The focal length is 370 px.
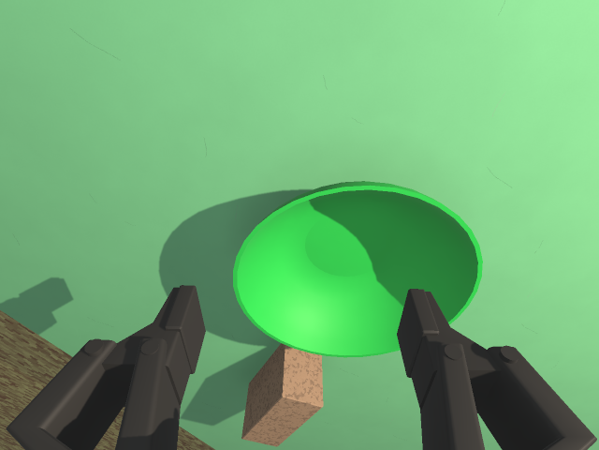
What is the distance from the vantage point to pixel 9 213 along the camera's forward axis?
0.968 feet

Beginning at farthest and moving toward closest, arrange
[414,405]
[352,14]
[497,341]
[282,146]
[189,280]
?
[414,405], [497,341], [189,280], [282,146], [352,14]

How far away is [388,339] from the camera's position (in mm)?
317

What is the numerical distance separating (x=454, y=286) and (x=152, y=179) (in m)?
0.243

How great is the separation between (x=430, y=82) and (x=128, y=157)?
0.685ft

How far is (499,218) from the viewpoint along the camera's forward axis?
0.288m

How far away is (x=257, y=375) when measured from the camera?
43.0 centimetres

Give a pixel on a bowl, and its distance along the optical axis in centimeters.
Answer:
(353, 266), 31.8 centimeters

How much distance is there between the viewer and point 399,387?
45.1 cm

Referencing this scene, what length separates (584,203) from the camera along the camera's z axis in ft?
0.912

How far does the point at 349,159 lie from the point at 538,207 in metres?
0.153

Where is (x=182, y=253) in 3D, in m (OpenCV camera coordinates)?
(-0.102, 0.025, 0.319)

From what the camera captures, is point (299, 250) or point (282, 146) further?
point (299, 250)

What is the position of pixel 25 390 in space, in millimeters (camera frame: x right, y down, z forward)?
(-1677, 1012, 2247)

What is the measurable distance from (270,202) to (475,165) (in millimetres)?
151

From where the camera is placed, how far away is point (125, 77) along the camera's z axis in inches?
8.94

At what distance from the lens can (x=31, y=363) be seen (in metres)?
2.054

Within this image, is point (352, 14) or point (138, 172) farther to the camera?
point (138, 172)

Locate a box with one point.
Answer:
(283, 396)
